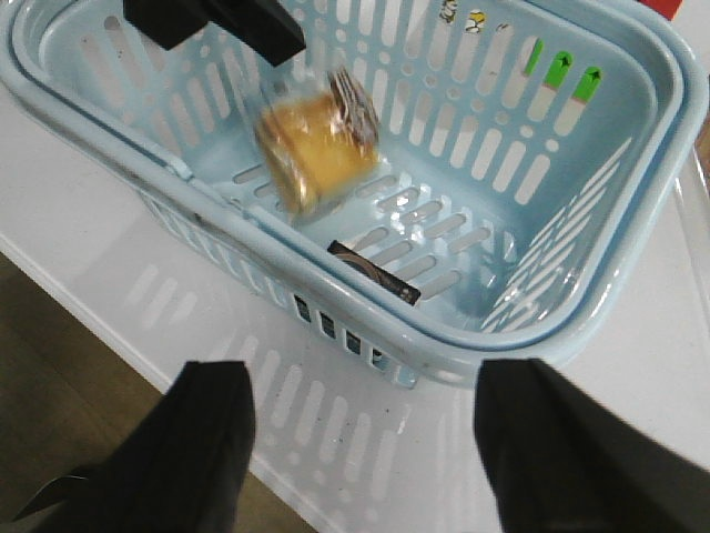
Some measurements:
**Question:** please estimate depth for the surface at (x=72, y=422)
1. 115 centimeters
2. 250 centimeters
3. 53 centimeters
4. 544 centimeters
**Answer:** 1

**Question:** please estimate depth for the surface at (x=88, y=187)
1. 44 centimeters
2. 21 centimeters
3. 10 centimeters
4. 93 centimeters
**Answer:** 1

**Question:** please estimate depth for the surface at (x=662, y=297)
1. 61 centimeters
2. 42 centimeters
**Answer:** 2

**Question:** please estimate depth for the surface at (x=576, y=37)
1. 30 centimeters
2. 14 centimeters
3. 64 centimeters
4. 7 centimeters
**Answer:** 1

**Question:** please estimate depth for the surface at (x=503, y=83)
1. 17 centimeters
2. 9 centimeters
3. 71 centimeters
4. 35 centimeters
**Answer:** 4

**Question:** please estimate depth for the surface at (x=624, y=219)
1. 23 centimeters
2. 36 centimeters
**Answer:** 1

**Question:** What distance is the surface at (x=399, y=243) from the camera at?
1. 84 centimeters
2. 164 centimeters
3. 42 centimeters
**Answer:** 3

